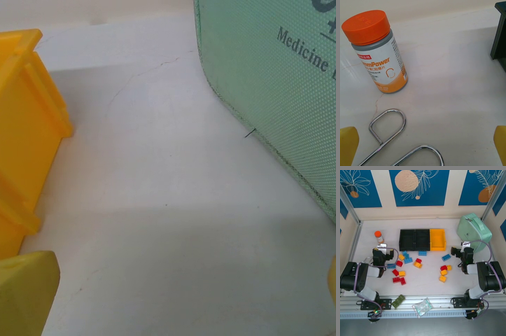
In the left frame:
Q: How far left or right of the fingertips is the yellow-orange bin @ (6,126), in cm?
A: Left 10.9 cm
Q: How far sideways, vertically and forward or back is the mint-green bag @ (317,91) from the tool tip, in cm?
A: Right 5.7 cm, then up 4.7 cm, then forward 6.1 cm
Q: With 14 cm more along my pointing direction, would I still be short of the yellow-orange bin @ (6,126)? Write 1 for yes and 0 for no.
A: 0
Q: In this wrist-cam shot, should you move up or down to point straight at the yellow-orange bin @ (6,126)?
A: Up
